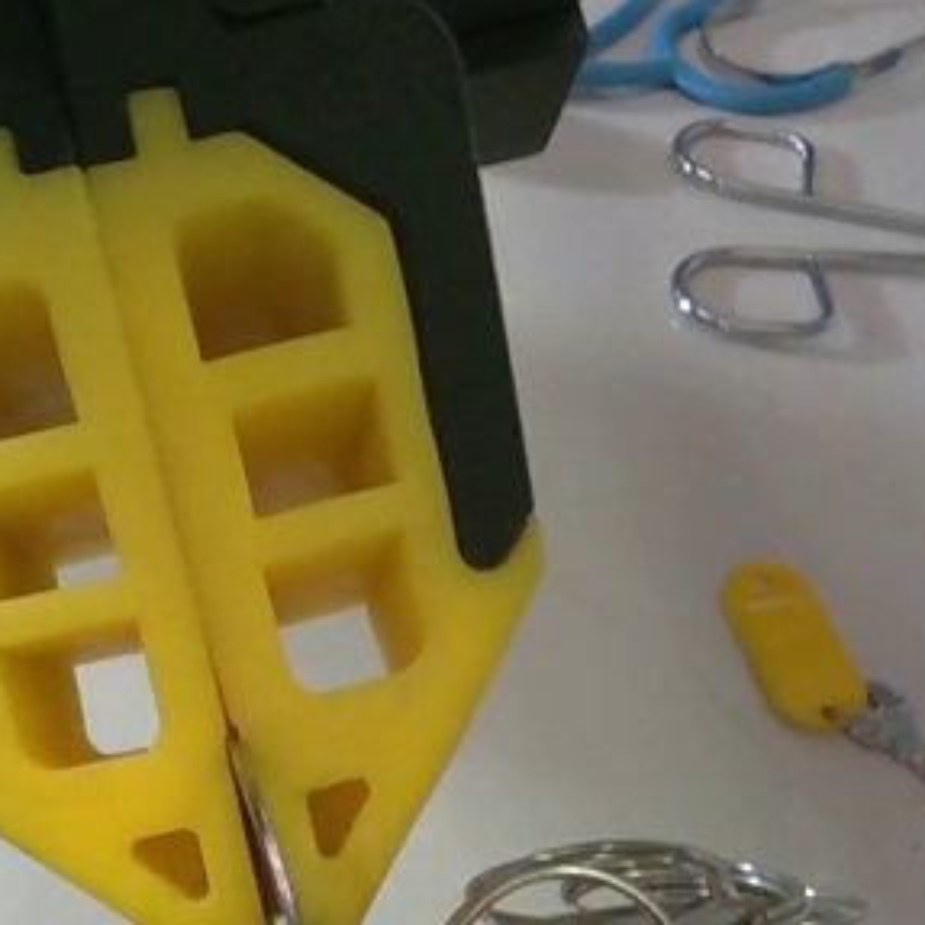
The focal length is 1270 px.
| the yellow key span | 4.7 cm |
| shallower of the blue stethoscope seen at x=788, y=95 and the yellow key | the yellow key |
